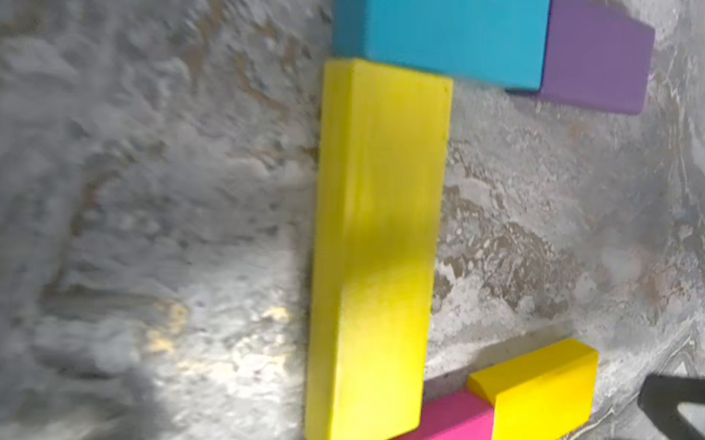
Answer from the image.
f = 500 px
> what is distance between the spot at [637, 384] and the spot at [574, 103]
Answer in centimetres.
It's about 16.8 centimetres.
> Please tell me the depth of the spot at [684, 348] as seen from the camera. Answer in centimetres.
26.5 centimetres or so.
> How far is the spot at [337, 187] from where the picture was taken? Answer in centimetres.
About 11.4 centimetres.
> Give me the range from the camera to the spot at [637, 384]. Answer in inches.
9.4 inches, roughly.
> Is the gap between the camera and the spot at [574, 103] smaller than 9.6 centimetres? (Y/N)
N
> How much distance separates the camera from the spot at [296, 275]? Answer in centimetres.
The depth is 12.6 centimetres.
